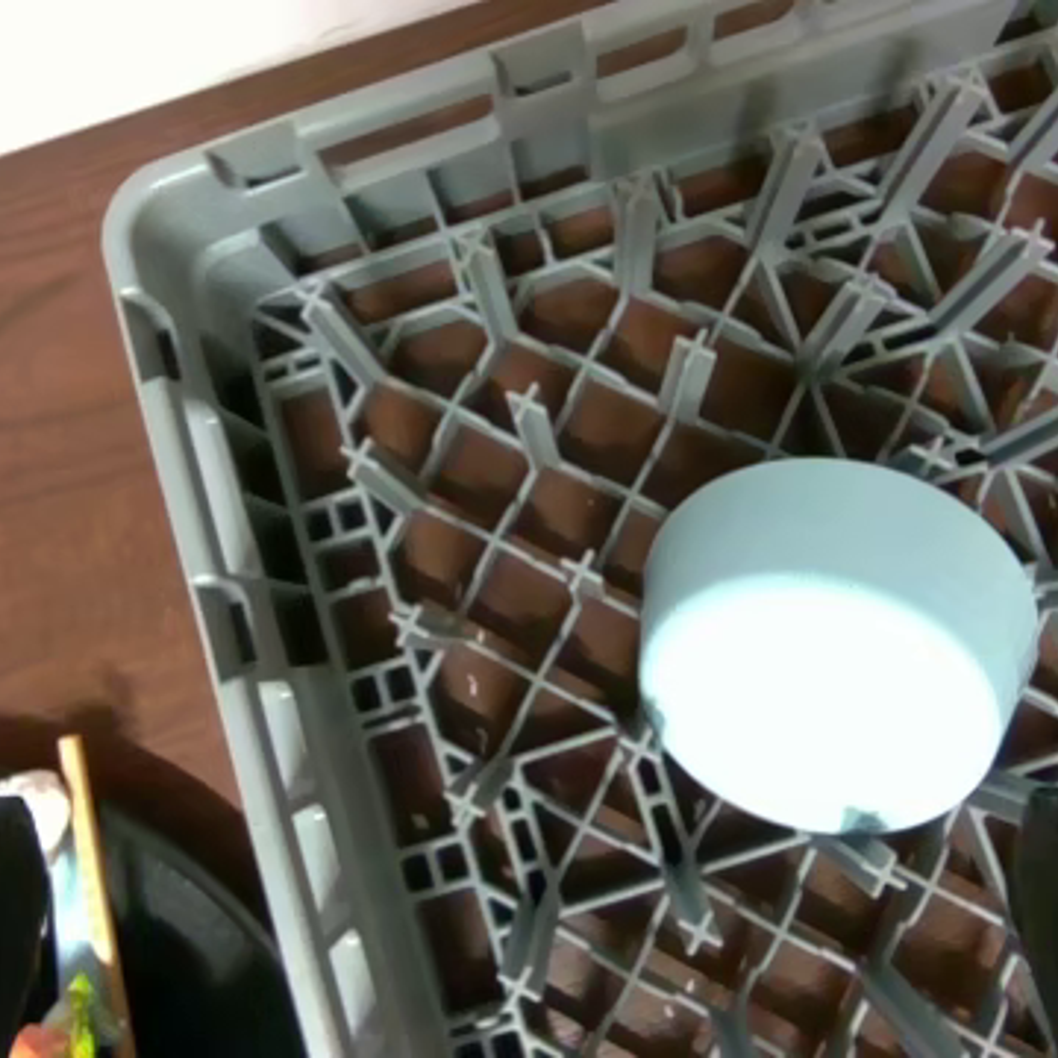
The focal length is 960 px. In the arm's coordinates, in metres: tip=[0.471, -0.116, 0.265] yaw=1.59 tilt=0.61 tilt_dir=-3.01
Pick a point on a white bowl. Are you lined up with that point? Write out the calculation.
White bowl: pixel (839, 621)
Spot straight below the gripper: (587, 747)
Gap right in the picture: about 0.068 m
Gap up in the picture: about 0.038 m
Picture right, in the arm's axes = (cos(yaw), sin(yaw)) = (cos(1.59), sin(1.59)) = (-0.019, 1.000)
Picture up, in the arm's axes = (-sin(yaw), cos(yaw)) = (-1.000, -0.019)
Move = gap right * picture right + gap up * picture up = 0.068 * (-0.019, 1.000) + 0.038 * (-1.000, -0.019) = (-0.039, 0.067) m
Target = tip + move = (0.471, -0.116) + (-0.039, 0.067) = (0.432, -0.049) m
Length of the move = sqrt((-0.039)^2 + 0.067^2) = 0.078 m
Lined up (within 0.02 m)? 0.078 >= 0.02, so no
